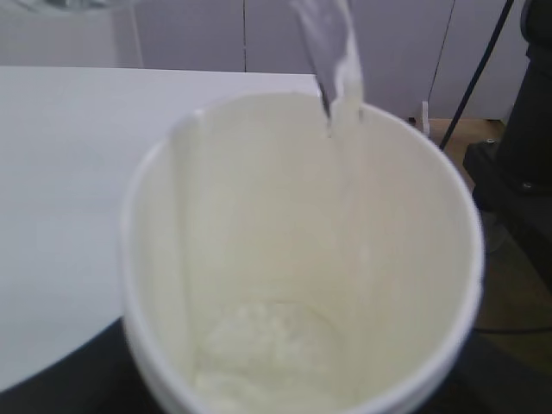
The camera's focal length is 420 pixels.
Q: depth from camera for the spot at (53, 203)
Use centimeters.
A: About 36.2 centimeters
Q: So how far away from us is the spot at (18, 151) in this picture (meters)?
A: About 0.426 meters
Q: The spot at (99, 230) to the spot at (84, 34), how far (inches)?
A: About 40.8 inches
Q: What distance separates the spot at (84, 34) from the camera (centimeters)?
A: About 117.8 centimeters
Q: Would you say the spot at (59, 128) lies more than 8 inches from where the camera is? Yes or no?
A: Yes
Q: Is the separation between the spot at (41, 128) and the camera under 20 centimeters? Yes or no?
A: No
